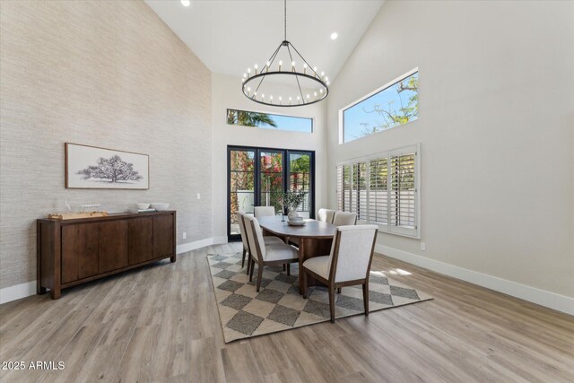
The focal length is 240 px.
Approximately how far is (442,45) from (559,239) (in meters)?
3.01

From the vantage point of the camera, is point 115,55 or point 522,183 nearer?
point 522,183

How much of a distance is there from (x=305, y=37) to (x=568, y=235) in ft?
17.2

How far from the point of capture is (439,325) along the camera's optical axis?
2.25 m

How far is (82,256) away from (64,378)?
185 centimetres

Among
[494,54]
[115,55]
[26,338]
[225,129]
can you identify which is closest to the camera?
[26,338]

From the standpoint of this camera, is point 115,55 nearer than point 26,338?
No

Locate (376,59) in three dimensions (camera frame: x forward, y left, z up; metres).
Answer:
(5.03, -1.84, 2.72)

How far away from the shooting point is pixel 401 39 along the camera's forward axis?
4.43m

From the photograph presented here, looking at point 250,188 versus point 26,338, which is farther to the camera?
point 250,188

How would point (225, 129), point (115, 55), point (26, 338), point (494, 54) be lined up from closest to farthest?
point (26, 338) → point (494, 54) → point (115, 55) → point (225, 129)

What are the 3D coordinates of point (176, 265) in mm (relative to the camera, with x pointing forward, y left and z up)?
(4172, 1897, -1259)

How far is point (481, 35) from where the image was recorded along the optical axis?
10.5ft

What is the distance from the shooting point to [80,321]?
2.32 m

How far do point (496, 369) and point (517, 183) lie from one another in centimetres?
216

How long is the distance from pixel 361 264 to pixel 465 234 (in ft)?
6.64

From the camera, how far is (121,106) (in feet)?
12.8

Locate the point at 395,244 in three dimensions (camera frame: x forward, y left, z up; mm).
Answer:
(4562, -2024, -991)

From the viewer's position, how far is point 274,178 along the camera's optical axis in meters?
6.48

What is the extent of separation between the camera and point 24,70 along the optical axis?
9.34ft

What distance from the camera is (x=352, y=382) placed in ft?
5.17

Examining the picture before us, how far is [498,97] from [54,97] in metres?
5.60

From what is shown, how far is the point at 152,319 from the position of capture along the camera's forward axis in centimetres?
235
